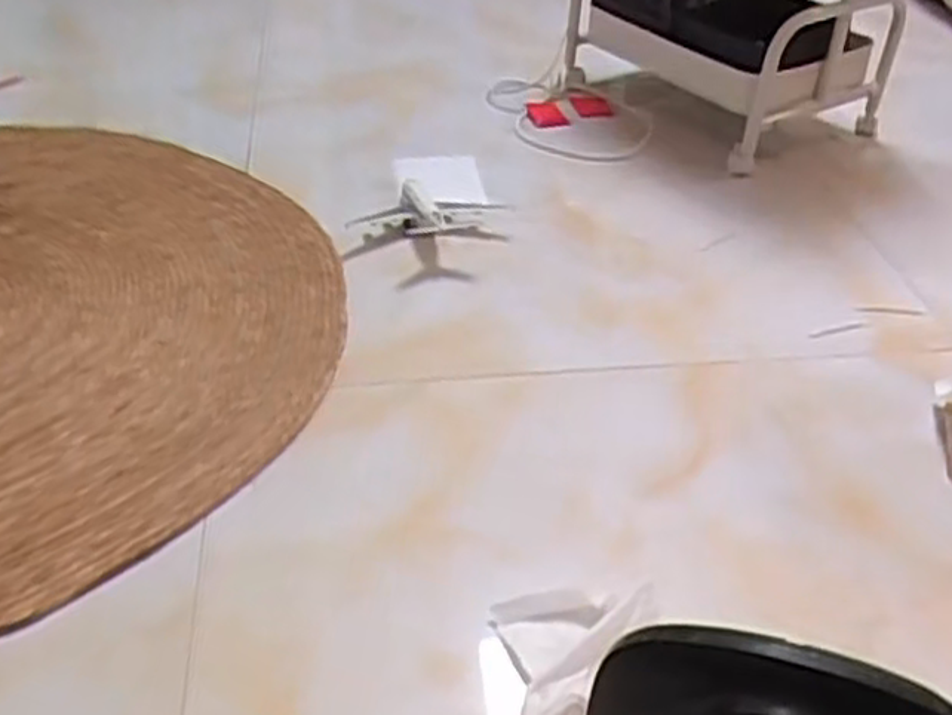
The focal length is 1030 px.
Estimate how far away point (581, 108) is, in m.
1.59
